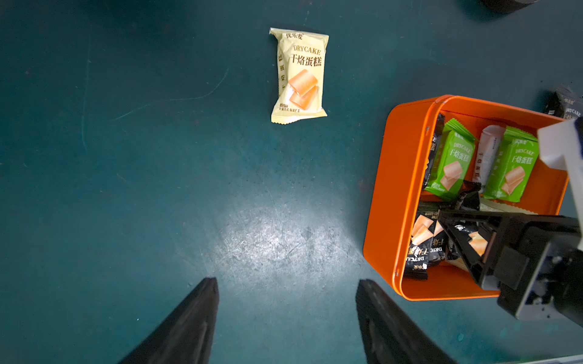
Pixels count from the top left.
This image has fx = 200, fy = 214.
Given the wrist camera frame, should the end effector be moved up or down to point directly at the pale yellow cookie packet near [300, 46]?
Up.
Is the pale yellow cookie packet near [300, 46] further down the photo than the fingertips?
No.
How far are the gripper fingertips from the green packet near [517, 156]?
29.2 cm.
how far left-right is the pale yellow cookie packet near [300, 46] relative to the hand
Right 1.0 cm.
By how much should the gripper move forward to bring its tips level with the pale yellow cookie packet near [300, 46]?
14.6 cm.
